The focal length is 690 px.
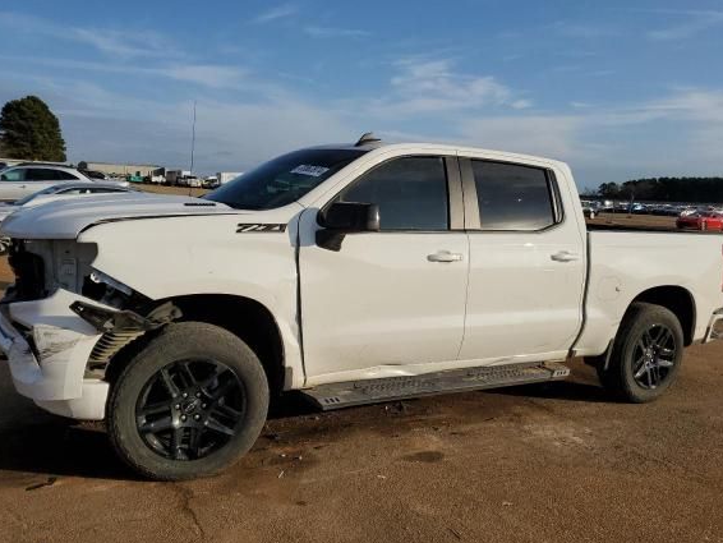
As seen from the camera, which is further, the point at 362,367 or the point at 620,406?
the point at 620,406

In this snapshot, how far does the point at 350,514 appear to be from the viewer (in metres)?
3.51

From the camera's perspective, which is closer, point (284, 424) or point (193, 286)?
point (193, 286)

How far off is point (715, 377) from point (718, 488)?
9.77 feet

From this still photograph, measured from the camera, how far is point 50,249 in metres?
3.75

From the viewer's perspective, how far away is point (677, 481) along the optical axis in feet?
13.5

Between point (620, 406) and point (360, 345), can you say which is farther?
point (620, 406)

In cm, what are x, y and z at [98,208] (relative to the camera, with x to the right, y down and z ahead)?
(-144, -34, 380)

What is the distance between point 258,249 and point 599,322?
2.83m

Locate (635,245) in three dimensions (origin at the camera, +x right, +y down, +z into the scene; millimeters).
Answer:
(2151, -200, 5430)

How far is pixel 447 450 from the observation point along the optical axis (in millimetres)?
4446

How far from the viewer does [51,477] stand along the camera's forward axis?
12.5ft

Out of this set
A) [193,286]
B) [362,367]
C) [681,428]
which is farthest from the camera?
[681,428]

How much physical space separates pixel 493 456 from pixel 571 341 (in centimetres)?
131

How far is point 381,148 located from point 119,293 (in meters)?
1.89

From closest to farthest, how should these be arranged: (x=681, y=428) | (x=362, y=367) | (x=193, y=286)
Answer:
(x=193, y=286)
(x=362, y=367)
(x=681, y=428)

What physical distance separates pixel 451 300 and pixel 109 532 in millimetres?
2423

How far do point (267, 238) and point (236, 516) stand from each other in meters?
1.49

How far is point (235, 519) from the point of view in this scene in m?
3.41

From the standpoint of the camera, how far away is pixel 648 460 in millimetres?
4432

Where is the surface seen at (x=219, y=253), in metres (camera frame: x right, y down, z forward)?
(-0.77, -0.10, 3.75)

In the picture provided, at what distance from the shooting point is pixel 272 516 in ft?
11.3

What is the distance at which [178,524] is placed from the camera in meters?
3.33
